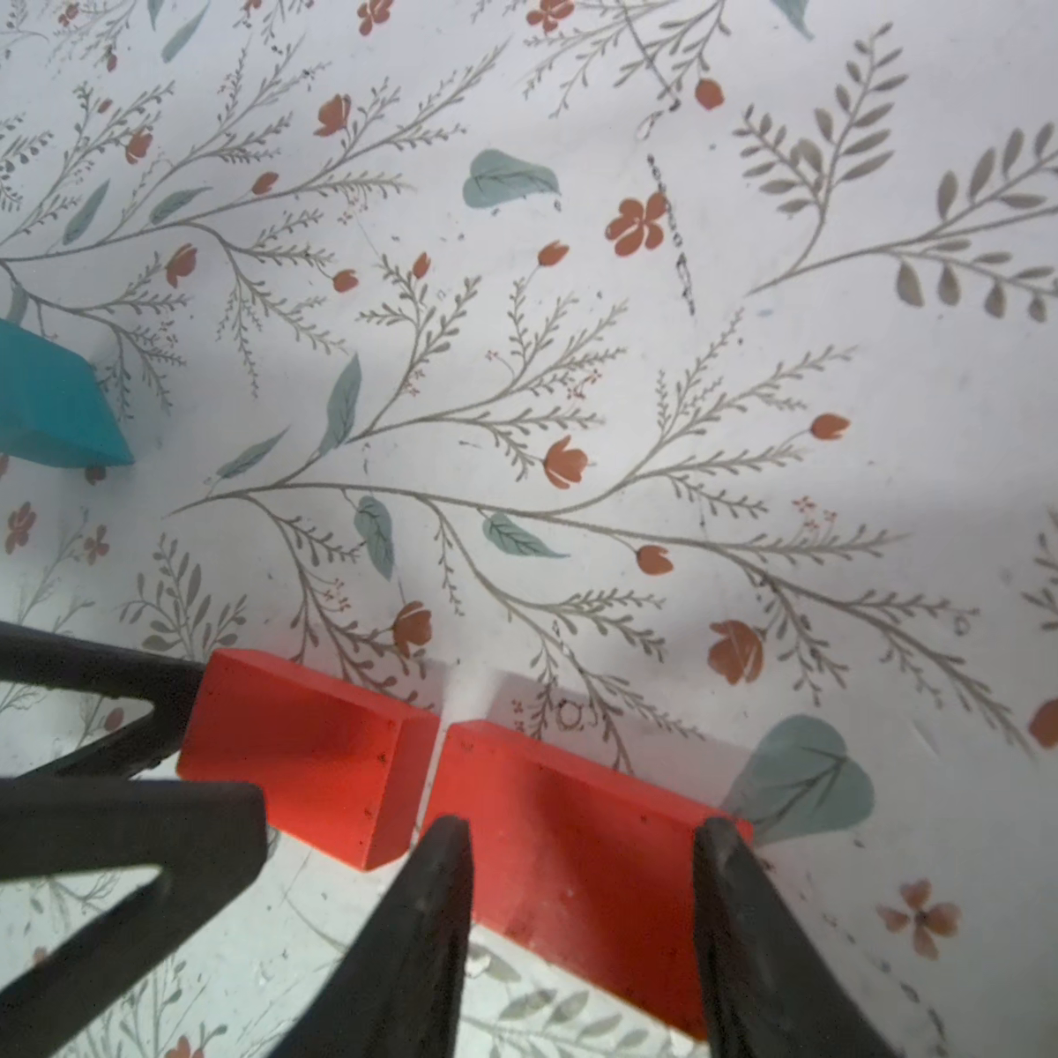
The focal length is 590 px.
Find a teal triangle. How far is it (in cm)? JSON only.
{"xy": [35, 404], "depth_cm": 18.3}
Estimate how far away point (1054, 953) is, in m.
0.093
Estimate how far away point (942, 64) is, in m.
0.133
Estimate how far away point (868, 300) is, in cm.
12.7
